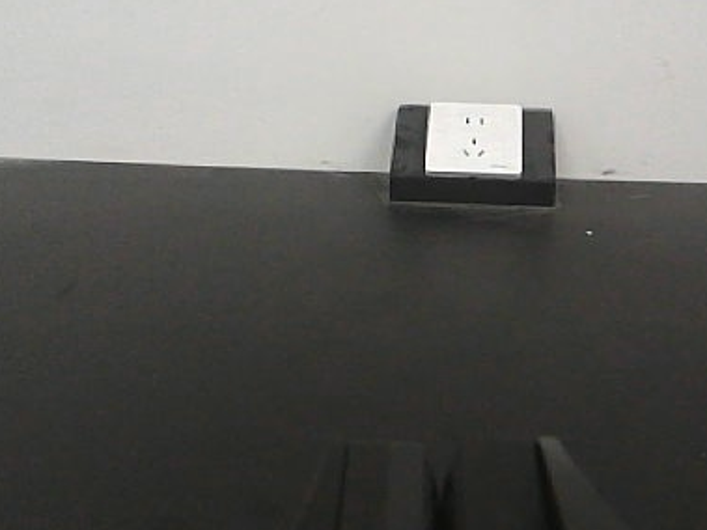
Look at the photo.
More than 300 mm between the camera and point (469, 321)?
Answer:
yes
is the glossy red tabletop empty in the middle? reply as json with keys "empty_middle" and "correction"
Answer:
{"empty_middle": true, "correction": "the tabletop is black or very dark, not red"}
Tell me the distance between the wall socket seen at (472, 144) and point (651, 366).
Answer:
Point (651, 366) lies at a distance from the wall socket seen at (472, 144) of about 333 mm.
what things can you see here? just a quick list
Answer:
power outlet on a black base, dark tabletop, pale wall, dark gripper fingers
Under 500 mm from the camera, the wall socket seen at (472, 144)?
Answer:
no
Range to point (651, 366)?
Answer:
Point (651, 366) has a depth from the camera of 496 mm.
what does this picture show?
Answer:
a mostly bare dark surface against a pale wall, with a white power outlet in a black mount at the back and dark gripper fingers at the bottom edge.
